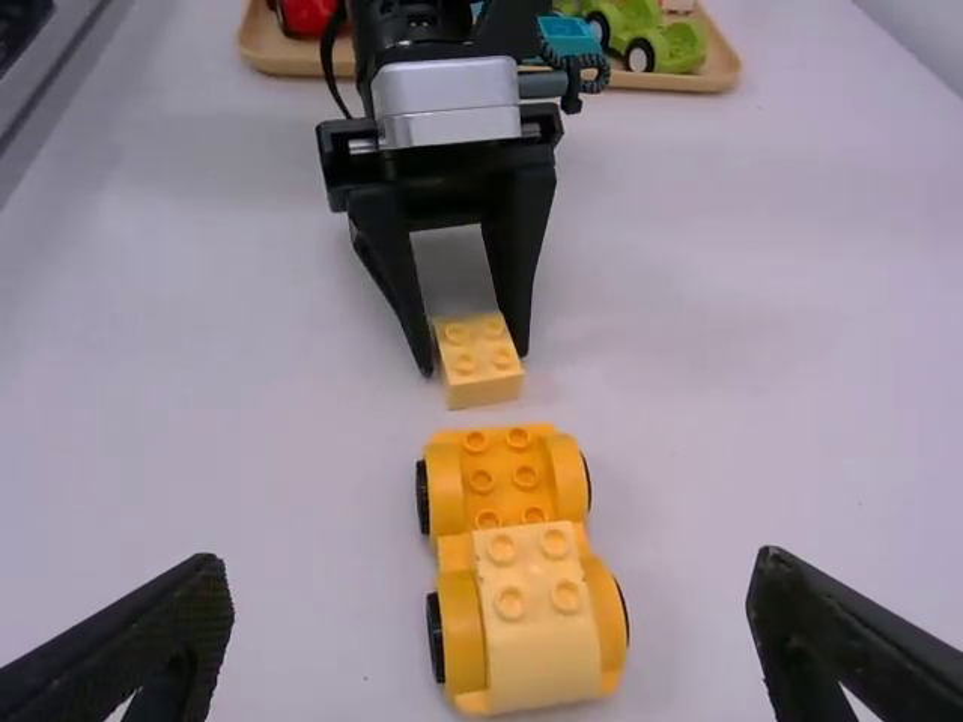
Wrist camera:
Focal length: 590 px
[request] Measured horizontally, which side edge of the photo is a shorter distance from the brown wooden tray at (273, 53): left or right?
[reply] Left.
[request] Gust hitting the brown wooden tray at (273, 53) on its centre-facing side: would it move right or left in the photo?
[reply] Left.
